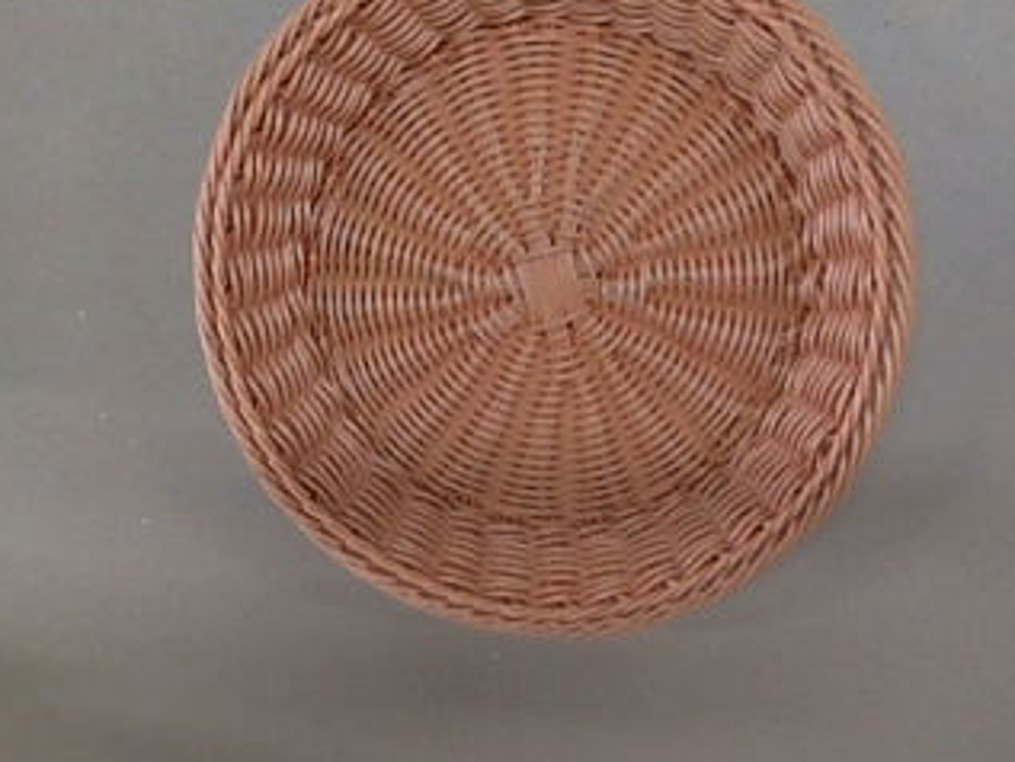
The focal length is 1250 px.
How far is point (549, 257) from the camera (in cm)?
54.5
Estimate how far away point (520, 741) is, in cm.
61.1
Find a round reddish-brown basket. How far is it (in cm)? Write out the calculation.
Position in the image: (558, 257)
Opposite edges: (297, 12), (809, 524)
Size in the image = sqrt((809 - 297)**2 + (524 - 12)**2) = 724 px
True size ~ 28.9 cm
Distance = focal length * true size / size in the image = 1250 * 28.9 / 724 = 49.9 cm
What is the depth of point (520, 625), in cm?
53.7
